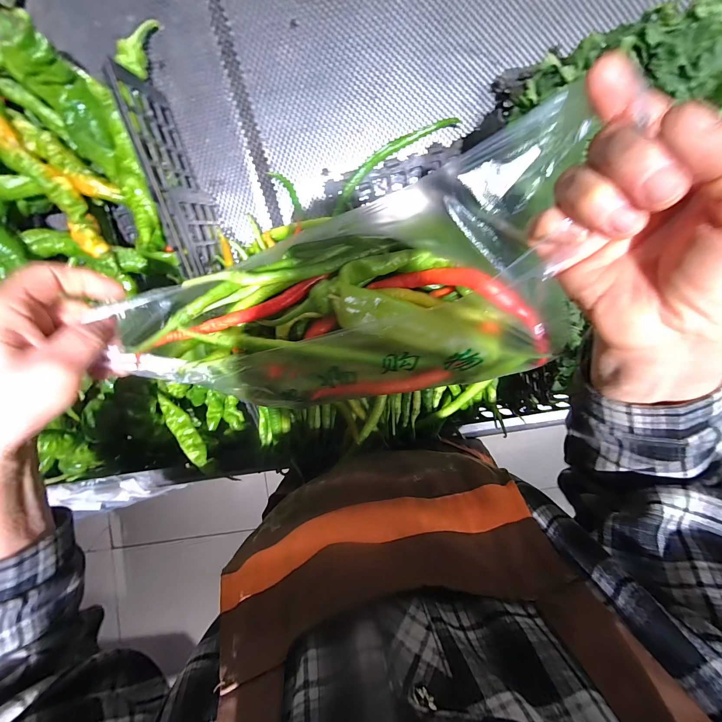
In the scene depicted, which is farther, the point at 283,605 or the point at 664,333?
the point at 283,605

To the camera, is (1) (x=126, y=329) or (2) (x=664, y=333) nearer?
(2) (x=664, y=333)

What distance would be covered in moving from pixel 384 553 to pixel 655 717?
0.488 ft

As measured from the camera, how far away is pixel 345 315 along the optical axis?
248mm

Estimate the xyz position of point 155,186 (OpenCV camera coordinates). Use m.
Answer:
(-0.221, -0.187, 0.327)

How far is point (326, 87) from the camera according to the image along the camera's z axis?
0.387 meters

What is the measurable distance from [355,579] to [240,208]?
473mm

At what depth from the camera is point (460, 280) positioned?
10.16 inches

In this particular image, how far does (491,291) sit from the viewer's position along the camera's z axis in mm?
247

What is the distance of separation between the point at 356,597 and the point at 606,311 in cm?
22.5

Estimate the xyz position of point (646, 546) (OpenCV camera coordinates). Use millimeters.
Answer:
(194, 126, 207)

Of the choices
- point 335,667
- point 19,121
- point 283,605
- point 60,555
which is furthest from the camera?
point 19,121

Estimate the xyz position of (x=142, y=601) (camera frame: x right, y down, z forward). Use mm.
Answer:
(-1143, 1256, 1589)

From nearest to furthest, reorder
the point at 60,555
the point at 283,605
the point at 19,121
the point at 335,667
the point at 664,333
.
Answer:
the point at 664,333
the point at 335,667
the point at 283,605
the point at 60,555
the point at 19,121

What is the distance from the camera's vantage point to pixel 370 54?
37.5 centimetres

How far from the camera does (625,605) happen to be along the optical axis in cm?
18.8

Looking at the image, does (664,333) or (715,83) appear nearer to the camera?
(664,333)

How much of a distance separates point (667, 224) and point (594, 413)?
0.130 meters

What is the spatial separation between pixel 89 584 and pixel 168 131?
201.4 centimetres

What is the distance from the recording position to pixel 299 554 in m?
0.239

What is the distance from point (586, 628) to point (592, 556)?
0.160 feet

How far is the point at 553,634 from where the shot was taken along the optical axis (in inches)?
7.11

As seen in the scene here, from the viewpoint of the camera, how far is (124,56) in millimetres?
339
